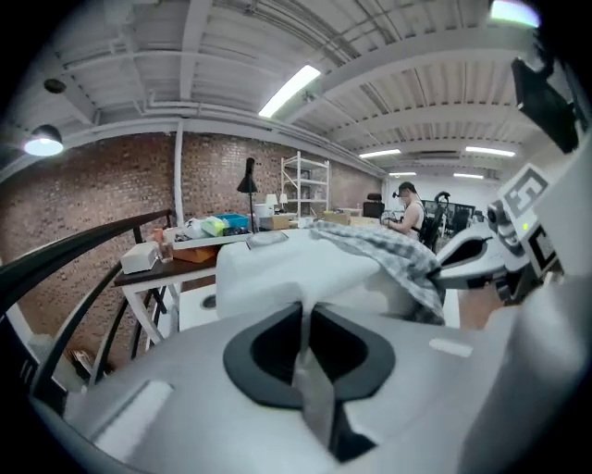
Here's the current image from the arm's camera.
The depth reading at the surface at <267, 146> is 282 cm.
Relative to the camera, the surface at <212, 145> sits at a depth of 214 cm.
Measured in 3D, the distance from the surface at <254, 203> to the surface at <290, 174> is 116 cm.
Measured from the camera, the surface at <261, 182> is 290 cm away.
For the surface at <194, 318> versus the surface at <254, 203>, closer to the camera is the surface at <194, 318>.
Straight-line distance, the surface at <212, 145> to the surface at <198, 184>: 79 cm.
